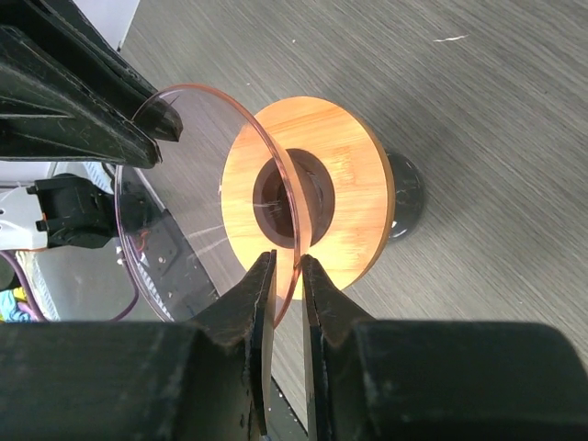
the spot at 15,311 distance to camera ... 91.1 inches
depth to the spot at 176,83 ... 19.3 inches
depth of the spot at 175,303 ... 7.3 inches
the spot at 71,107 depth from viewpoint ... 5.7 inches
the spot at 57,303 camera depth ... 30.6 inches
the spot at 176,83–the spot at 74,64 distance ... 14.2 inches
